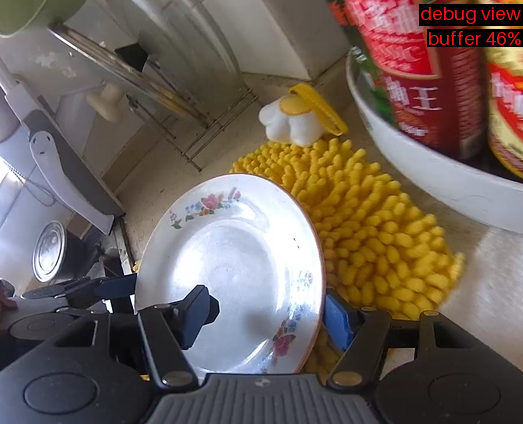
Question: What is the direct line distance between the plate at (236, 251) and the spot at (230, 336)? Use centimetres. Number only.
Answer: 5.4

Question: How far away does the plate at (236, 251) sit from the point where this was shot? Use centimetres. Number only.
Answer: 18.2

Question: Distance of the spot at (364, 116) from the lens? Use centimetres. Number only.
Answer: 19.4

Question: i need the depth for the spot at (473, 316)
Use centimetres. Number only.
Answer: 11.7

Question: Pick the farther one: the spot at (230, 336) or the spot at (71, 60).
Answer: spot at (71, 60)

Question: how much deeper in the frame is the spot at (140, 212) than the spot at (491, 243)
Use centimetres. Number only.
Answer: 27.2

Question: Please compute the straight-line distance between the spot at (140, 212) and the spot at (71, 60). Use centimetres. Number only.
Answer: 25.7

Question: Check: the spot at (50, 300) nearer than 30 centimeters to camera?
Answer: Yes

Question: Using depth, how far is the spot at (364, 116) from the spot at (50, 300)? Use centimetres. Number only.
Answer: 26.8

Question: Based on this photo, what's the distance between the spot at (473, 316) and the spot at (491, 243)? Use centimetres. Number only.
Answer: 4.6

